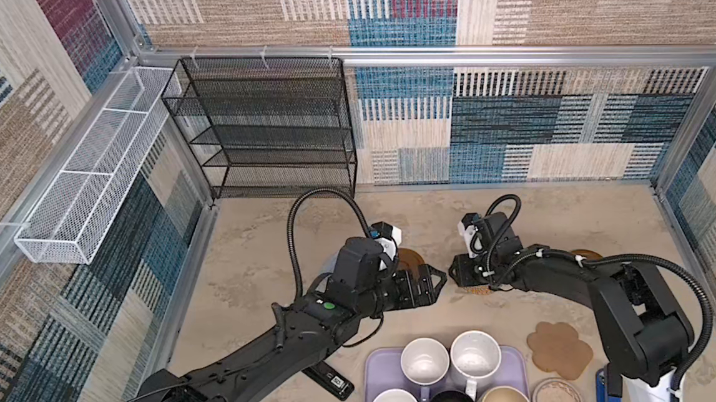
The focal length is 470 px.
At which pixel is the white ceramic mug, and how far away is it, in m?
(476, 356), 0.911 m
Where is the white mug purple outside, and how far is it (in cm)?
(425, 362), 90.0 cm
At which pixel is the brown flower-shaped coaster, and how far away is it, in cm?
(557, 348), 93.4 cm
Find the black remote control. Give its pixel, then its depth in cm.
(336, 384), 86.3 cm
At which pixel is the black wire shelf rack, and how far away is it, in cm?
(258, 126), 111.3 cm
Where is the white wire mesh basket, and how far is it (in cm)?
(130, 108), 90.1 cm
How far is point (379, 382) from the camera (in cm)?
90.2
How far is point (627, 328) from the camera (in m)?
0.566
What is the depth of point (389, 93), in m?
1.058
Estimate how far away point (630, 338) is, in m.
0.561
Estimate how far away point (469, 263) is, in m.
0.943
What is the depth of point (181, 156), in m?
1.131
